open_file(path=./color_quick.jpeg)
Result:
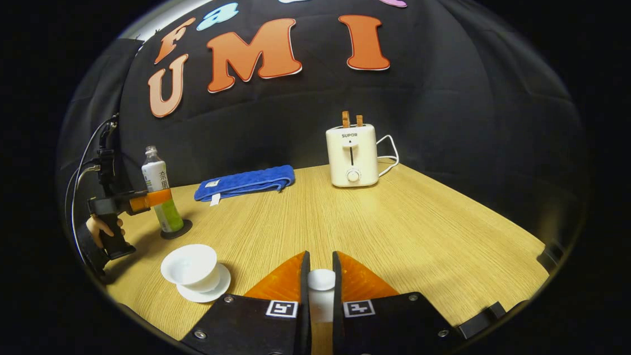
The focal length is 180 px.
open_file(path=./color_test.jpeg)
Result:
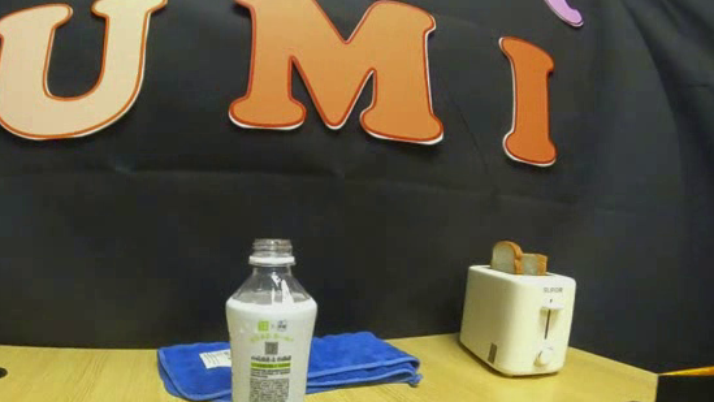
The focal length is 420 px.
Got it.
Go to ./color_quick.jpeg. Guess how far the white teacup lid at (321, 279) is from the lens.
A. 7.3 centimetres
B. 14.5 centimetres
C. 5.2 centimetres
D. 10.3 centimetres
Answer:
D.
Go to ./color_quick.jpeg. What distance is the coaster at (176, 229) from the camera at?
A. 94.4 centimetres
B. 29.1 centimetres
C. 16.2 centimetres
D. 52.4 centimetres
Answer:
B.
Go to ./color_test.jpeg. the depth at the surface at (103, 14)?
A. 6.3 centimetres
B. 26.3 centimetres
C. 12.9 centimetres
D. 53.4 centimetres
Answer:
D.
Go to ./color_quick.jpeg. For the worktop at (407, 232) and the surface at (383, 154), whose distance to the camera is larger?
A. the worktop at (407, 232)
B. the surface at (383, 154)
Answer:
B.
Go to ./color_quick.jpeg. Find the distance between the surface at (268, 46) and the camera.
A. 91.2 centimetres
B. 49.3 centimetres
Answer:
B.
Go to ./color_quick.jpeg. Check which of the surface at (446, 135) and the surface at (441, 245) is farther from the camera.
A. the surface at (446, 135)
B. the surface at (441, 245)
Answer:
A.
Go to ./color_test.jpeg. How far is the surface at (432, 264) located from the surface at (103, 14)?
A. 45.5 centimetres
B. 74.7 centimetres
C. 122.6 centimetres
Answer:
B.
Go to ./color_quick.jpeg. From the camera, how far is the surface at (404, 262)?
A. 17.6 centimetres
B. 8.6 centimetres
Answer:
A.
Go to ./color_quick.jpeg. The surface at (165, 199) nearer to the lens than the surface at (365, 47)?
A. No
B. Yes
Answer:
B.
